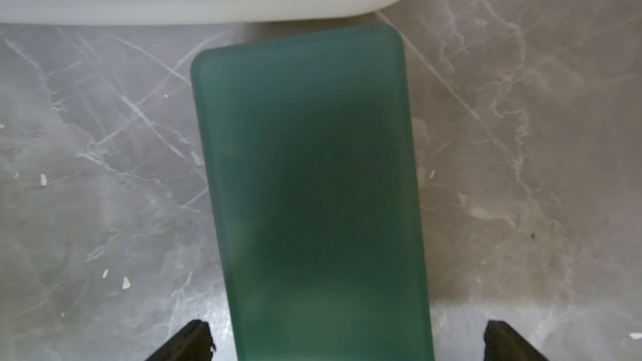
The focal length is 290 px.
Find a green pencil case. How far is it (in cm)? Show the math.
Pixel: (313, 200)
Opposite edges: (219, 246), (421, 225)
Apparent size = √((421 − 219)² + (246 − 225)²) = 203 px
Actual size ≈ 6.9 cm
Distance = focal length × actual size / apparent size = 290 × 6.9 / 203 = 9.9 cm
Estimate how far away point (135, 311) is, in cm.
13.1
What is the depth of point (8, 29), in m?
0.120
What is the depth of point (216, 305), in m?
0.130
